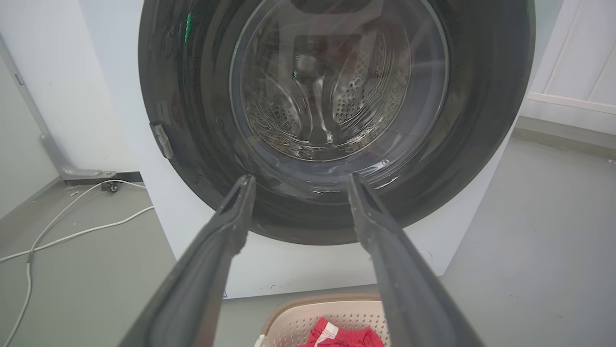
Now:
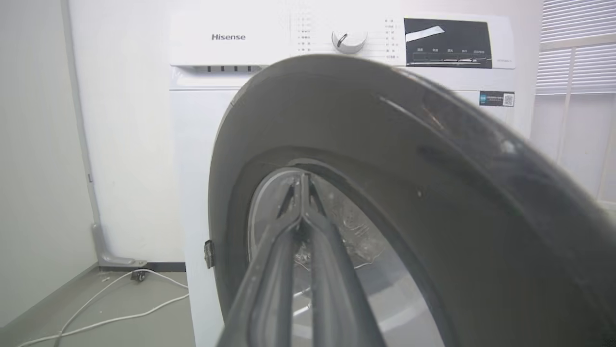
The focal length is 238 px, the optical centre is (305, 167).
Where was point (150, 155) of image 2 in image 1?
[85, 43]
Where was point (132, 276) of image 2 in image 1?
[102, 188]
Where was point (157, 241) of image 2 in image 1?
[121, 149]
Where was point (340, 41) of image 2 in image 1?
out of view
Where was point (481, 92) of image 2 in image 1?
out of view
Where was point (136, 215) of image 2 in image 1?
[89, 121]
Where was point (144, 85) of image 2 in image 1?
out of view
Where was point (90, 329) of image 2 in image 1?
[65, 241]
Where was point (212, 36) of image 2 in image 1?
out of view
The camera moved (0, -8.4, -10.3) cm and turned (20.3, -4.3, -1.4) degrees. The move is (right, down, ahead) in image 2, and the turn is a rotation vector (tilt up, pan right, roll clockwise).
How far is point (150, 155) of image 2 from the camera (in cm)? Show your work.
Same point in image 1: (85, 43)
Lens distortion: too large to triangulate
Estimated depth ≈ 99.1 cm
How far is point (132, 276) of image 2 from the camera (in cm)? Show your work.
Same point in image 1: (102, 188)
Lens distortion: small
With the camera's turn undone = (102, 188) rotated by (-20.3, 4.3, 1.4) degrees = (113, 270)
Disparity in x = 113 - 132 = -19 px
Pixels from centre = 113 - 305 = -192 px
Depth = (focal length · move right - pixels from centre · move ahead) / disparity = (238 · 0 - (-192) · (-10.3)) / (-19) = (0 - 1977.6) / (-19) = -1977.6 / (-19) = 104.1 cm
